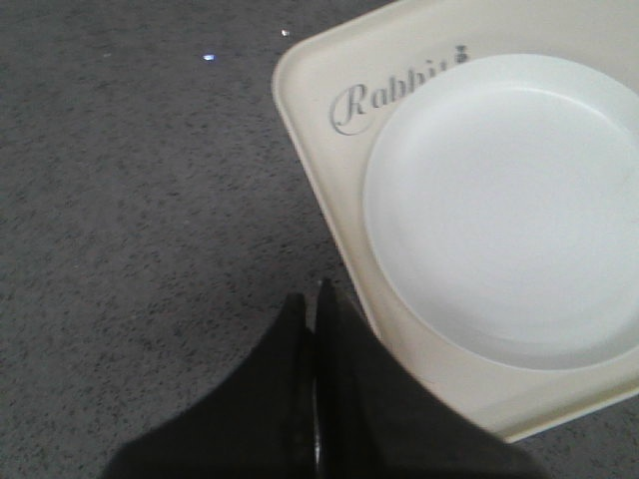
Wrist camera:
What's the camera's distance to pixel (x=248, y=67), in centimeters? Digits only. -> 34.5
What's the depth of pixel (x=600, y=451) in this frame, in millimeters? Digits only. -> 264
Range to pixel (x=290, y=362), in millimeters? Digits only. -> 86
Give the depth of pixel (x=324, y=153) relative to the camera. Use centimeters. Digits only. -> 32.0
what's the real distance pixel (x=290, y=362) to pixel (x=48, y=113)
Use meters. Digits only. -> 0.340
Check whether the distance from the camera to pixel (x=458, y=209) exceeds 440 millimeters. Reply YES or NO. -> NO
